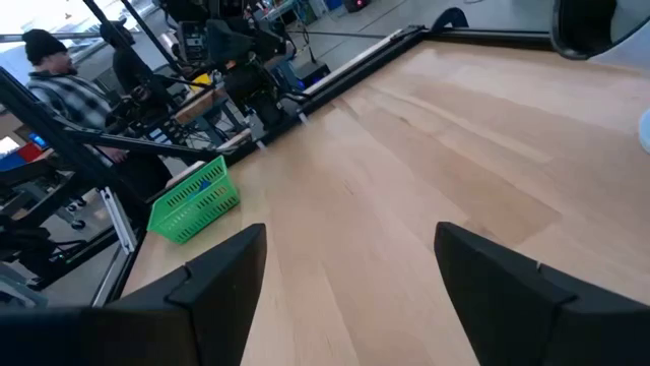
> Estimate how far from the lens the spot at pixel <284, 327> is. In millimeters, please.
Around 299 mm.
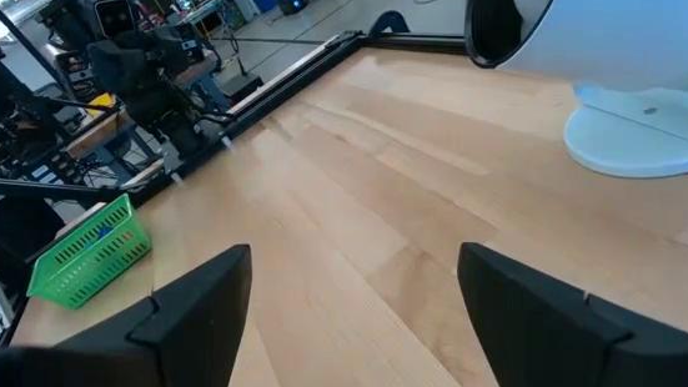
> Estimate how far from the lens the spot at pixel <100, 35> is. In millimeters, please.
Around 501 mm.
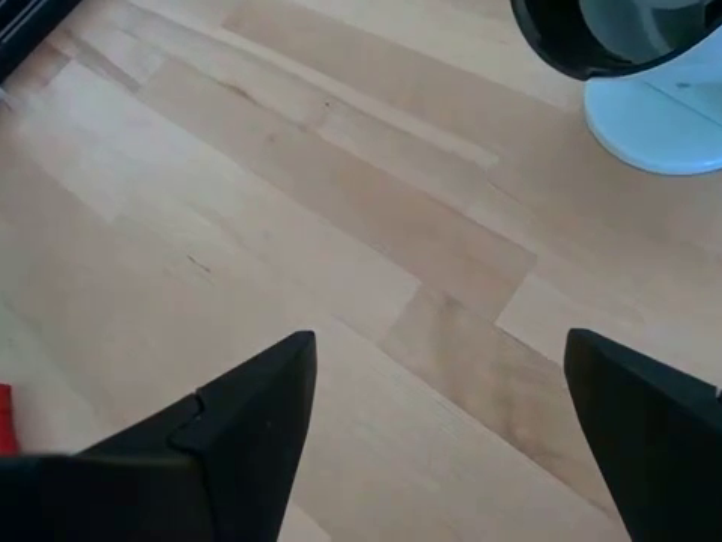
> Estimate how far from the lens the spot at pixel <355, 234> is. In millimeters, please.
Around 314 mm.
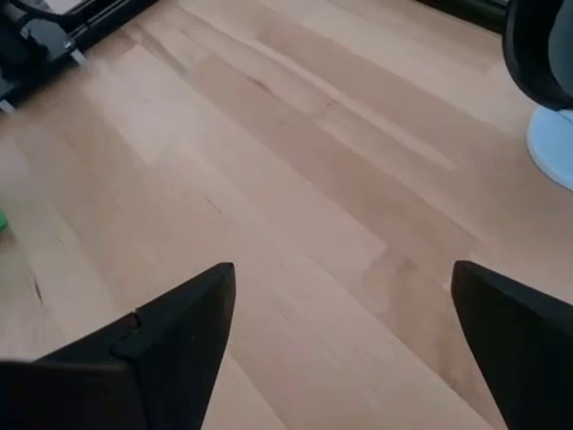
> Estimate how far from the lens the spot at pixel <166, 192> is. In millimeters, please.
Around 375 mm.
